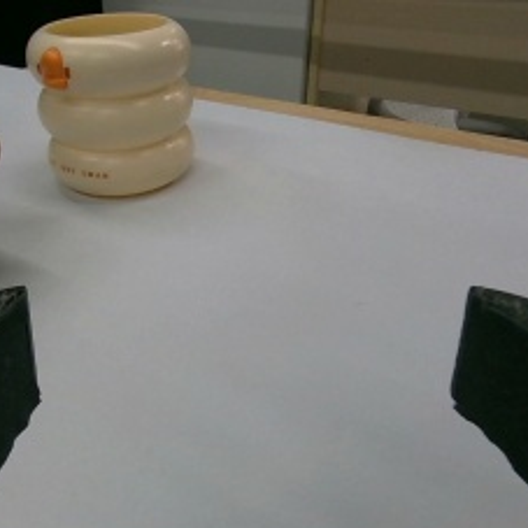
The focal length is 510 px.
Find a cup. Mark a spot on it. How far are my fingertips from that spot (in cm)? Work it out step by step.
Where the fingertips would meet: pixel (238, 308), depth: about 11.2 cm
Cup: pixel (105, 59), depth: about 28.3 cm
Forward = object depth - fingertip depth = 28.3 - 11.2 = 17.1 cm
Right of the fingertips: about -6.1 cm
Down from the fingertips: about -13.0 cm
Distance = sqrt(forward^2 + right^2 + down^2) = sqrt(17.1^2 + (-6.1)^2 + (-13.0)^2) = 22.3 cm
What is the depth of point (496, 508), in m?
0.158
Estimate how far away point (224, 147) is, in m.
0.401
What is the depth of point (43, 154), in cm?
40.7
